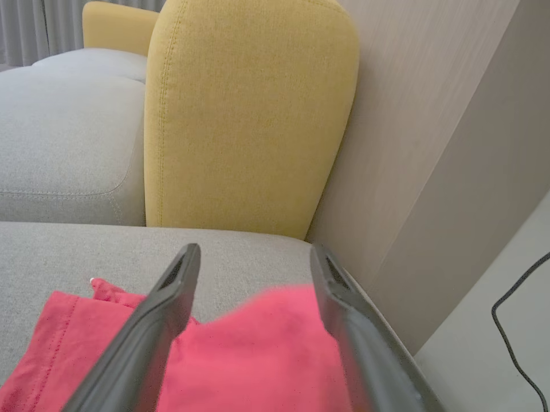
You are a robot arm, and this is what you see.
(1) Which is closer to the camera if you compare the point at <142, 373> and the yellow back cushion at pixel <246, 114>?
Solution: The point at <142, 373>.
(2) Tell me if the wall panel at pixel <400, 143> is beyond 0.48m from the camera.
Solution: No.
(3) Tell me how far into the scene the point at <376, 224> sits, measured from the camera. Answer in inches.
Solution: Around 16.2in.
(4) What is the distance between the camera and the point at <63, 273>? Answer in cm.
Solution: Around 23.4cm.
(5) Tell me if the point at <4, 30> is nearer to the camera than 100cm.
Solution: No.
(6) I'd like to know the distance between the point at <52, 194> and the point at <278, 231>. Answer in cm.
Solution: Around 37.9cm.
